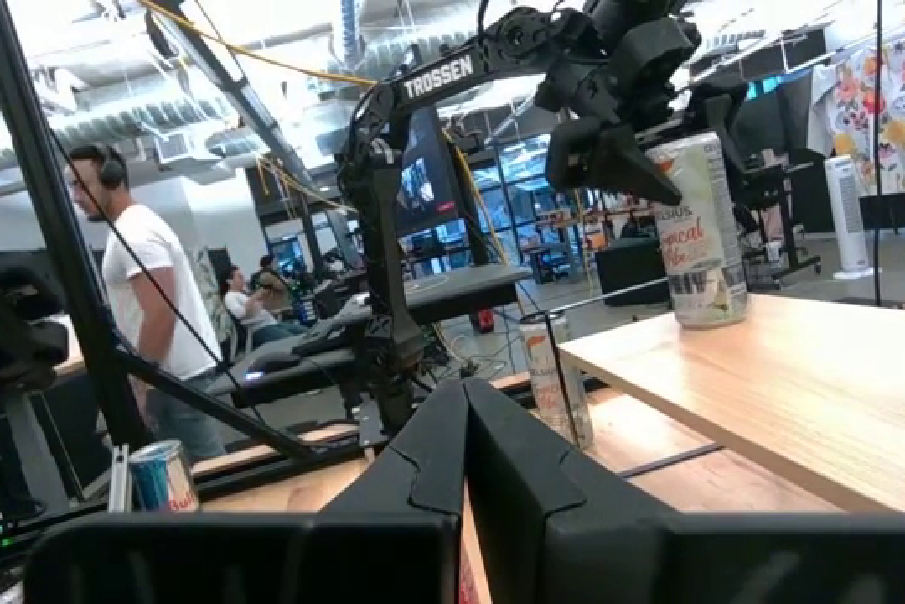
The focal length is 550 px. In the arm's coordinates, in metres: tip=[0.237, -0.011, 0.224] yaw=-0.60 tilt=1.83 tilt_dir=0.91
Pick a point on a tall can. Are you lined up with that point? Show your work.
Tall can: pixel (698, 225)
Going straight down, the gripper lands: below the picture
Error right in the picture ≈ 0.220 m
Error up in the picture ≈ 0.329 m
Picture right, in the arm's axes = (cos(yaw), sin(yaw)) = (cos(-0.60), sin(-0.60)) = (0.825, -0.565)
Picture up, in the arm's axes = (-sin(yaw), cos(yaw)) = (0.565, 0.825)
Move = error right × picture right + error up × picture up = 0.220 × (0.825, -0.565) + 0.329 × (0.565, 0.825) = (0.367, 0.147) m
Target = tip + move = (0.237, -0.011) + (0.367, 0.147) = (0.604, 0.136) m
Distance to move = √(0.367² + 0.147²) = 0.395 m
Lined up (within 0.02 m)? 0.395 ≥ 0.02, so no
